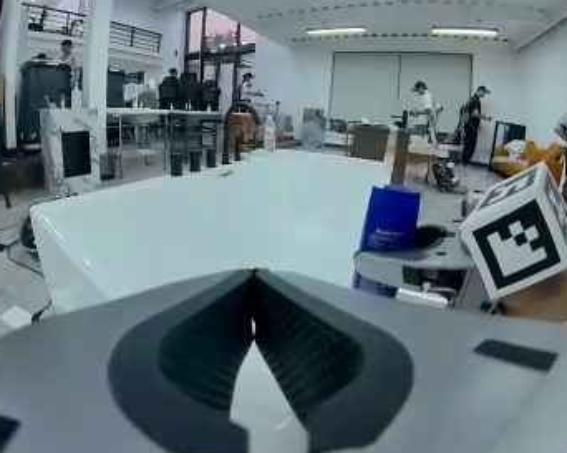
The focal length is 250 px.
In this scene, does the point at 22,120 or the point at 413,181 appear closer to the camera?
the point at 22,120

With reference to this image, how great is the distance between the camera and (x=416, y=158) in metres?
3.05

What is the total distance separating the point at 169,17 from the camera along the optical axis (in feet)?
13.51

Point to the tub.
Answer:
[191,211]

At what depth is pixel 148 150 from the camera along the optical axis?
9.047 feet

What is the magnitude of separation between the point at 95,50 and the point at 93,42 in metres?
0.10

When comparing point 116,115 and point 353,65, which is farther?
point 353,65

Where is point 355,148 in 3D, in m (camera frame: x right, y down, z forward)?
(0.632, -0.640, 2.062)

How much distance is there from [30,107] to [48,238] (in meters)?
2.65

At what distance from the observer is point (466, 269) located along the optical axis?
0.20 metres

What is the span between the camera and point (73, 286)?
1.322 feet

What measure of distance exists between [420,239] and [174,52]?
6489 millimetres

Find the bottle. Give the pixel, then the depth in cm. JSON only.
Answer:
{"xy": [271, 133], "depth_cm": 141.5}

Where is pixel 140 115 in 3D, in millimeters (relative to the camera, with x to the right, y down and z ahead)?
(-1669, -1222, 2400)

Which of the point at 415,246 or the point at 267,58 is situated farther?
the point at 267,58

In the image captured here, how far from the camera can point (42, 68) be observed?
151.2 cm

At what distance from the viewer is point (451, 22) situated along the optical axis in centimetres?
309.6

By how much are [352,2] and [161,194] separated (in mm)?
4483

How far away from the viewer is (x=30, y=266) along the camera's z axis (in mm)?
989
